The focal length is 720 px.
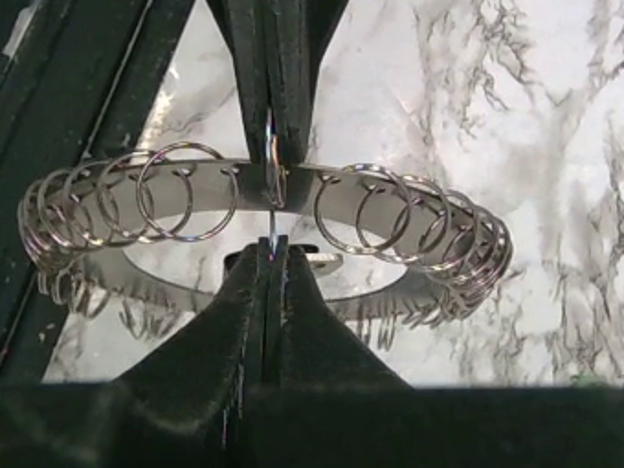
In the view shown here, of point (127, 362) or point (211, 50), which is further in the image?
point (211, 50)

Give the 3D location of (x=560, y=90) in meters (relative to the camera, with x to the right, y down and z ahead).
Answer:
(0.167, -0.096, 0.478)

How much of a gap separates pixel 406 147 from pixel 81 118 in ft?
0.664

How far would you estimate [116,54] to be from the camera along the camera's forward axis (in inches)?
17.72

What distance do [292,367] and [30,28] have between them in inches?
16.69

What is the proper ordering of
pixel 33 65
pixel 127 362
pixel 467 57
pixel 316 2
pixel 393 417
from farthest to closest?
pixel 467 57
pixel 33 65
pixel 127 362
pixel 316 2
pixel 393 417

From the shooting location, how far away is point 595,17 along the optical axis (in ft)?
1.630

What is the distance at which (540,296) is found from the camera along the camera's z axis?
439 mm

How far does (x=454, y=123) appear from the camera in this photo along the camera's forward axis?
18.21 inches

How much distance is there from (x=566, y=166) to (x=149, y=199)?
34.6 centimetres

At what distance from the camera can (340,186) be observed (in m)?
0.179

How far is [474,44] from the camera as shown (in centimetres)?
48.0

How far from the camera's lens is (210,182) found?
180mm

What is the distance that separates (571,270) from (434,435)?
1.442 feet

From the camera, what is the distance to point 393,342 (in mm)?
422

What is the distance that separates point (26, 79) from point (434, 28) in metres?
0.266

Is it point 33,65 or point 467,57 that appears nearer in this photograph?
point 33,65

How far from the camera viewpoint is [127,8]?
45.9cm

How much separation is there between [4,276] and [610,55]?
416mm

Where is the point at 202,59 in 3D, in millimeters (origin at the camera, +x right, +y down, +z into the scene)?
(-70, -112, 454)

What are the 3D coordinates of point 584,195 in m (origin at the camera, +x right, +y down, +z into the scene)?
(0.174, -0.025, 0.460)

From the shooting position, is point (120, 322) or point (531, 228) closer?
point (120, 322)

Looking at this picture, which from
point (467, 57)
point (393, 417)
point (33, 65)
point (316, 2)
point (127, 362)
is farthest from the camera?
point (467, 57)
